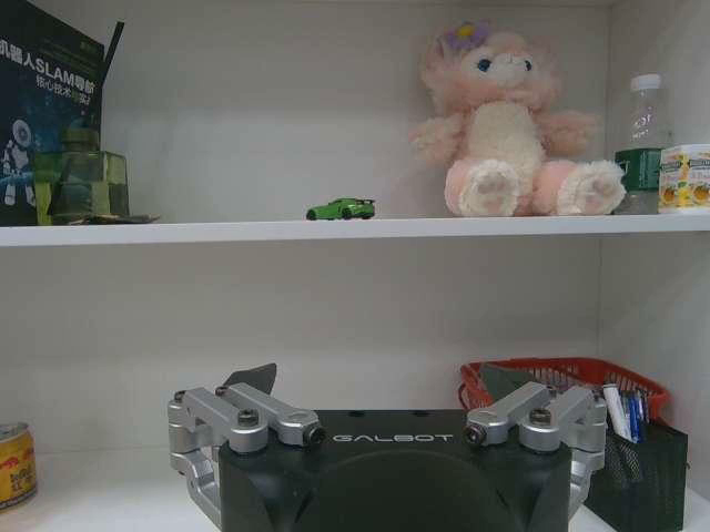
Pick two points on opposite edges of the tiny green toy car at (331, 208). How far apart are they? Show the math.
Physical size: about 7.7 cm
Edges: (308, 208), (374, 208)
Size in pixels = 374 - 308 = 66 px
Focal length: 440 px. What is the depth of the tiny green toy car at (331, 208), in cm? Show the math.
Depth = focal length * physical size / size in pixels = 440 * 7.7 / 66 = 51.3 cm
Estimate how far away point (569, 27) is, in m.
0.670
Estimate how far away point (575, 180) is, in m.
0.480
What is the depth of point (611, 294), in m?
0.694
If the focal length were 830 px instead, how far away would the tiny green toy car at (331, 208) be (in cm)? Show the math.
Depth = focal length * physical size / size in pixels = 830 * 7.7 / 66 = 96.8 cm
